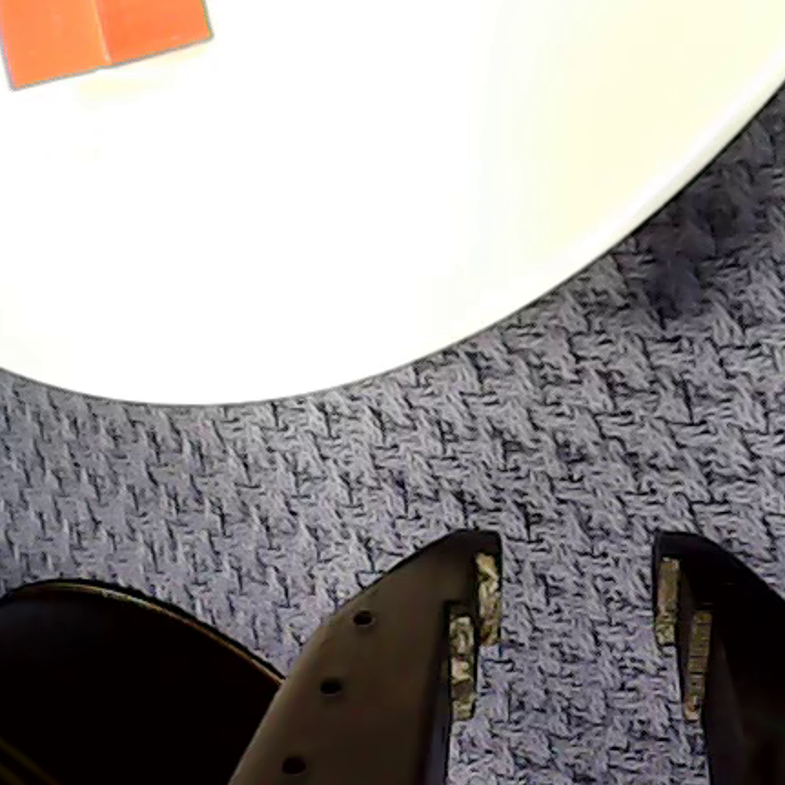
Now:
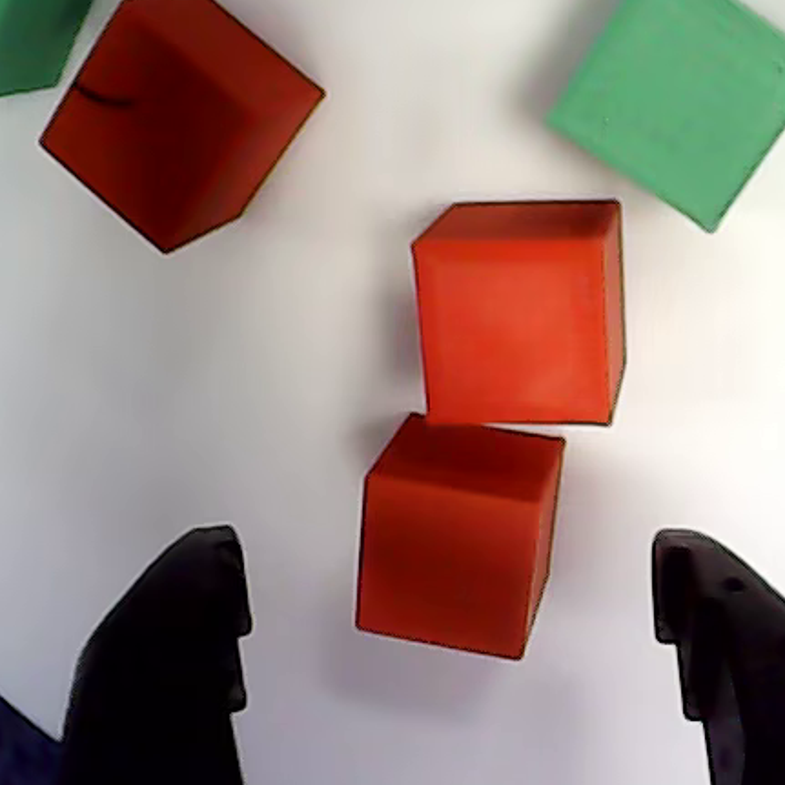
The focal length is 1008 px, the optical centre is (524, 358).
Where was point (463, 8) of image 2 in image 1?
out of view
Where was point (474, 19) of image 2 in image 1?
out of view
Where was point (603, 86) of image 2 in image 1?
out of view
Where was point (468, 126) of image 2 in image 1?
out of view
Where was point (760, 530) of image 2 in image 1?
out of view
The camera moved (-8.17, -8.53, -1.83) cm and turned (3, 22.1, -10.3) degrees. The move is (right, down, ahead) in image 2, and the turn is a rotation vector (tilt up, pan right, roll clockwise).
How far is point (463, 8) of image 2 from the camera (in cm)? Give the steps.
In image 1: out of view, so can't triangulate
Depth: about 11.8 cm
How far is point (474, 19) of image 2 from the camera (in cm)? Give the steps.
In image 1: out of view, so can't triangulate
Depth: about 11.8 cm
